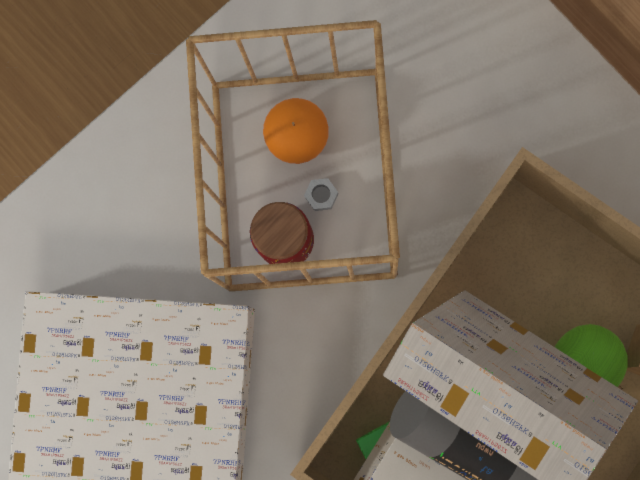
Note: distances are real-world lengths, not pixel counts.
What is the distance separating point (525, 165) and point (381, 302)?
8.72 inches

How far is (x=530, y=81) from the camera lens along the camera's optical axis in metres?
1.459

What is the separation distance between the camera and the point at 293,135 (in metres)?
1.400

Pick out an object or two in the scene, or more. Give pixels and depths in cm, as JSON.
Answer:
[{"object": "jar", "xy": [281, 233], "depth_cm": 135.6}, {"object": "box", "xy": [510, 389], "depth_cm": 117.6}]

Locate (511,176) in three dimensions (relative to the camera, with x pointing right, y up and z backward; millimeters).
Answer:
(192, 64, -1328)

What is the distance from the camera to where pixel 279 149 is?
141.0 centimetres

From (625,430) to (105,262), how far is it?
1.937ft

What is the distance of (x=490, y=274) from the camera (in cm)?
143.5

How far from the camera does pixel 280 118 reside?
1.404 metres

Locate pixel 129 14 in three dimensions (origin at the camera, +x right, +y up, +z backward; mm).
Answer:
(-317, 375, -2208)

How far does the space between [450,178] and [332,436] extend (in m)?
0.308

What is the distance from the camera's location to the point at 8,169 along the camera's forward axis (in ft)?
7.182

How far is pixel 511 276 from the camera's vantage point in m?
1.434

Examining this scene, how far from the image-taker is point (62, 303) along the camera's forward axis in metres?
1.391

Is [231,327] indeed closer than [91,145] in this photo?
Yes

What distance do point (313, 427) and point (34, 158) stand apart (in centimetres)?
95.2

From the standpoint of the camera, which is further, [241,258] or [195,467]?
[241,258]

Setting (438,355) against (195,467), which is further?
(195,467)
